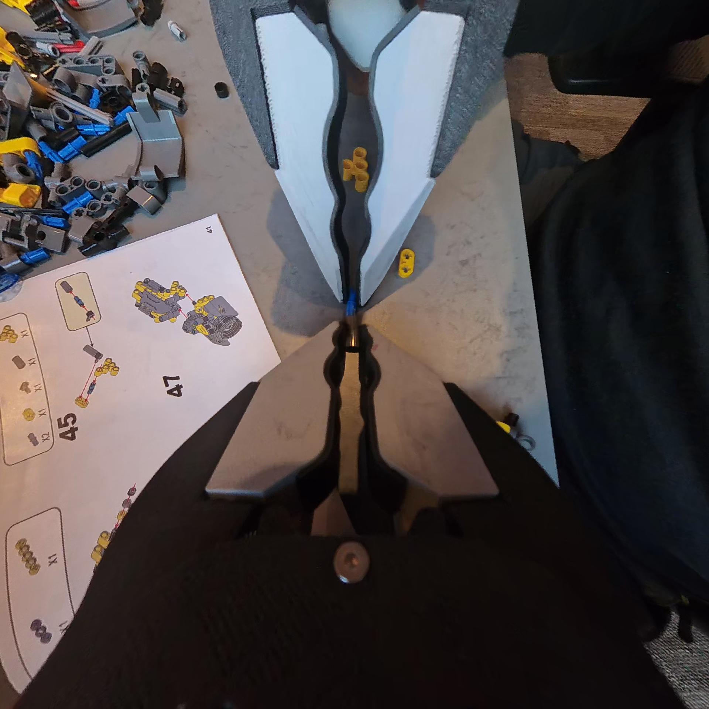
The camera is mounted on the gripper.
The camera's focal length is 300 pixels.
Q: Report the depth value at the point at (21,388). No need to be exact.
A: About 5 inches from the camera.
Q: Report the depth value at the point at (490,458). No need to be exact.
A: About 3 inches from the camera.
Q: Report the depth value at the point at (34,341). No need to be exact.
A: About 6 inches from the camera.
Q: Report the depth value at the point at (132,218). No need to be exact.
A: About 6 inches from the camera.
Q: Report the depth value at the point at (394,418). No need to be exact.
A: About 3 inches from the camera.
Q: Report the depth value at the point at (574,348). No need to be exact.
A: About 7 inches from the camera.
